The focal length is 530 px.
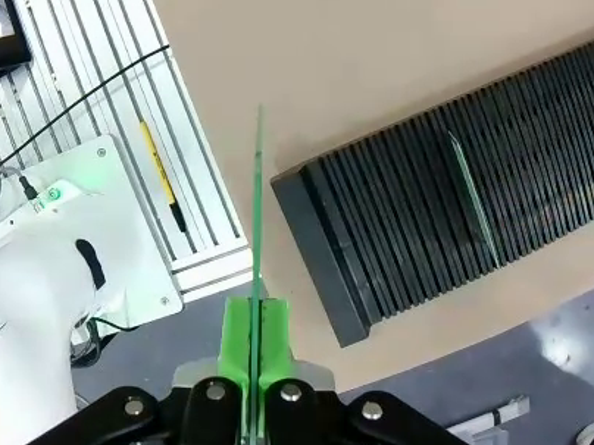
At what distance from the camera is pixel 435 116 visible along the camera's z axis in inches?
19.26

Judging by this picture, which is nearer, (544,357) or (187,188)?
(187,188)

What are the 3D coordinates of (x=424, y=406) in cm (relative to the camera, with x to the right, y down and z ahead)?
(41.7, 59.4, 160.4)

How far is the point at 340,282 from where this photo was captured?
0.50m

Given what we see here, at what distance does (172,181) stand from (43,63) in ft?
0.77

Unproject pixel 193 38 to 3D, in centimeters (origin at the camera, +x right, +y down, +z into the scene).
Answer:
(-9.9, -17.8, 48.1)

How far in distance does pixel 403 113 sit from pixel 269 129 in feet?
0.44

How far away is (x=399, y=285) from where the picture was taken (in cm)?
52.6

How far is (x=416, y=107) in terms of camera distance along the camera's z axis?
50.7cm

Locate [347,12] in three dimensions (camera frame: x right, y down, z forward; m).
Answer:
(0.052, -0.203, 0.483)

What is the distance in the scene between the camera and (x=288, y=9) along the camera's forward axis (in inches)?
18.87

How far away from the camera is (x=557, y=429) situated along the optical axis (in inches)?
66.17

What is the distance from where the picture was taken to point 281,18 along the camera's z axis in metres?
0.48

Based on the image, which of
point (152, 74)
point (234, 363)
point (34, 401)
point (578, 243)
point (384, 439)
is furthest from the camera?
point (152, 74)

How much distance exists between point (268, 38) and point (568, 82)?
314 millimetres

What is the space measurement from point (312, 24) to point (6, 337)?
389 millimetres

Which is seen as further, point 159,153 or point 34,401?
point 159,153

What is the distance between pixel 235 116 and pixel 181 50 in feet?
0.28

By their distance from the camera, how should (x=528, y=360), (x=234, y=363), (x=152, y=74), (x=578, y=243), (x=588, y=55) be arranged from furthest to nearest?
(x=528, y=360), (x=152, y=74), (x=578, y=243), (x=588, y=55), (x=234, y=363)

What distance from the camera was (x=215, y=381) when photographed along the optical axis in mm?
109

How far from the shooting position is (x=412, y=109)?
0.51 metres

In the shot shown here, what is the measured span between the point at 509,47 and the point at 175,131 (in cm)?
40.2

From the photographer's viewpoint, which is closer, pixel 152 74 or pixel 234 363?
pixel 234 363
